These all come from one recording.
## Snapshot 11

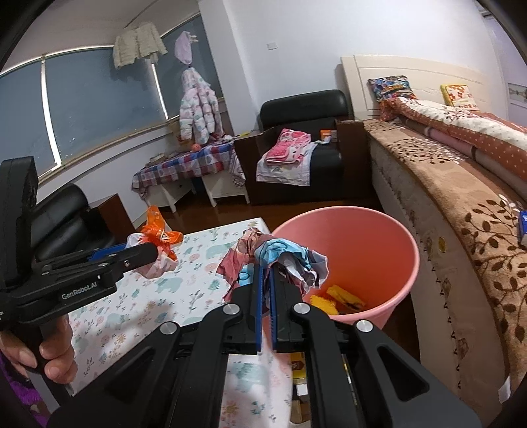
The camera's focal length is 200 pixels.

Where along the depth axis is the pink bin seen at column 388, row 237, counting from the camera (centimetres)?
Around 27.5 cm.
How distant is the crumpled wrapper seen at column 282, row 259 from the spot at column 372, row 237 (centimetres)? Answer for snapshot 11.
25.3 cm or so.
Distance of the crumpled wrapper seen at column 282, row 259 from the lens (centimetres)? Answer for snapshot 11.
Approximately 12.2 cm.
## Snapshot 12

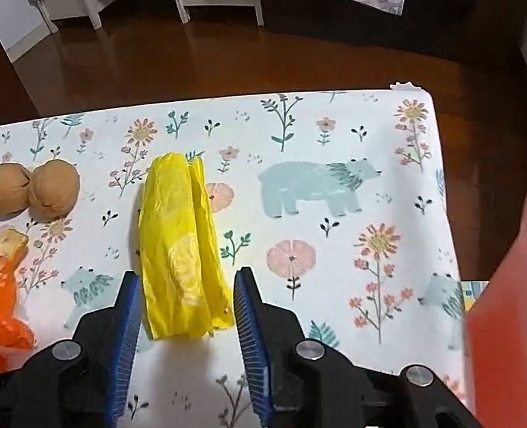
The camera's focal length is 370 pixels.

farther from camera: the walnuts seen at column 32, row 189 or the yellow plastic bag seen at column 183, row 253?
It would be the walnuts.
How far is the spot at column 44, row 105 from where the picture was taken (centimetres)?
Roughly 119.8 cm.
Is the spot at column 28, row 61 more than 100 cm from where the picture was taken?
Yep.
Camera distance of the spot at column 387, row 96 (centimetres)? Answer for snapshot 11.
It's 119.5 cm away.
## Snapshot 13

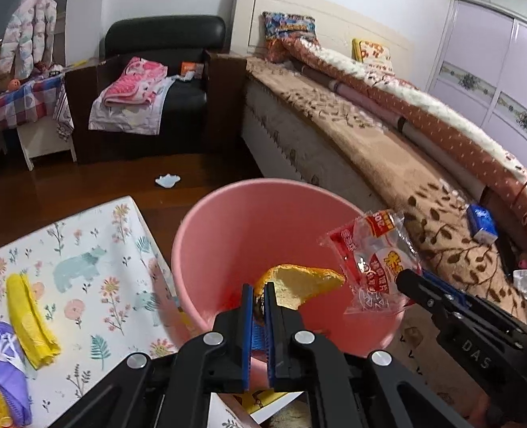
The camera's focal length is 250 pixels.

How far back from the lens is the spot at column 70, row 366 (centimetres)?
Roughly 12.7 cm from the viewpoint.
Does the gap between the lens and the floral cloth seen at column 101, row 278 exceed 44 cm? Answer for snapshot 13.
Nope.
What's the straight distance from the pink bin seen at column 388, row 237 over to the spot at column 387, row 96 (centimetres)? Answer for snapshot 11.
Best guess: 157.7 cm.
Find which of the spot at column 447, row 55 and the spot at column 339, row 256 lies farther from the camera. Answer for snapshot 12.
The spot at column 447, row 55 is deeper.
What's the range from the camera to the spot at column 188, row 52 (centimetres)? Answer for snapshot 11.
That's 137.3 cm.
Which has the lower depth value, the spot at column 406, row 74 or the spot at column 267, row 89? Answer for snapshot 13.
The nearer one is the spot at column 267, row 89.
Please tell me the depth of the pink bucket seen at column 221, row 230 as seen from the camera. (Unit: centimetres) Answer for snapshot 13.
Close to 27.2 cm.
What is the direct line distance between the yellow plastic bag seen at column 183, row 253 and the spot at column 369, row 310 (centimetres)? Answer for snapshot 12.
roughly 8.7 cm
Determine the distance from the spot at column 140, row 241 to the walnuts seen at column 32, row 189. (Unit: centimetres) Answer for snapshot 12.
approx 8.1 cm
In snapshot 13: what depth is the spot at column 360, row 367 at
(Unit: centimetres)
Depth: 6.6 cm.
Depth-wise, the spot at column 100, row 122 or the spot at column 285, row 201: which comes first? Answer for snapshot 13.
The spot at column 285, row 201 is nearer.
